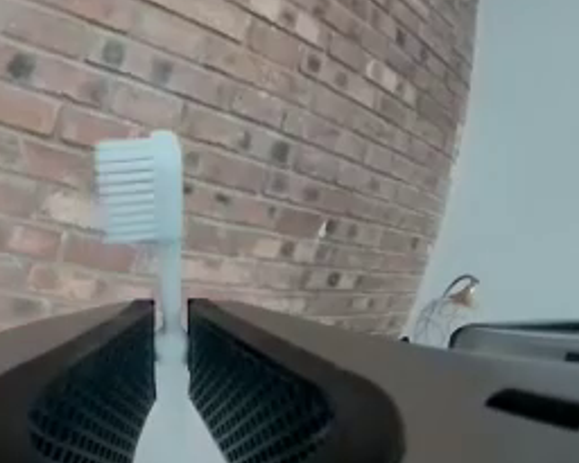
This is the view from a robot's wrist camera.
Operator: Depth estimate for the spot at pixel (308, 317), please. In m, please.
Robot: 0.816 metres
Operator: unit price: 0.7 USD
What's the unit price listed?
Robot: The unit price is 0.7 USD.
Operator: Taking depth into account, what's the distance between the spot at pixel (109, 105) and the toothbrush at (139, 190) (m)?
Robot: 0.406 metres
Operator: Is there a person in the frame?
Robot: No, there's no person in view.
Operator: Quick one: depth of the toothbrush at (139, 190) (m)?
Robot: 0.081 metres
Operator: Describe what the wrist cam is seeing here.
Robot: A white toothbrush stands upright between two dark gripper fingers, with a wall and a pale surface behind it.
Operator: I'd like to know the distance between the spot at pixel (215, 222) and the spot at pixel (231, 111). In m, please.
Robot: 0.187 metres
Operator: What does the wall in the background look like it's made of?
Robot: It looks like it's made of brick.
